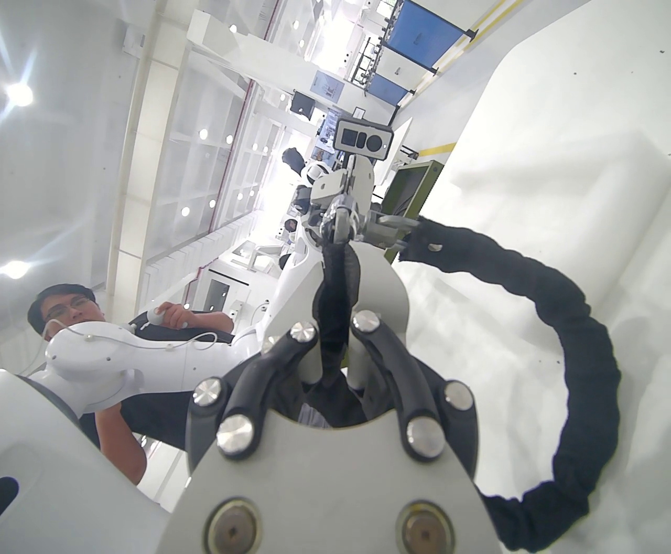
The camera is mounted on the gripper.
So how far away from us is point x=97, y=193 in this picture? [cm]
317.4

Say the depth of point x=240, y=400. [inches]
2.6

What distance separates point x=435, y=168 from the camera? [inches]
24.9

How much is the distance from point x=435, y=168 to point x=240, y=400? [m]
0.696

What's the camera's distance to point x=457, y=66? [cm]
348.2

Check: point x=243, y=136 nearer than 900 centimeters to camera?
yes

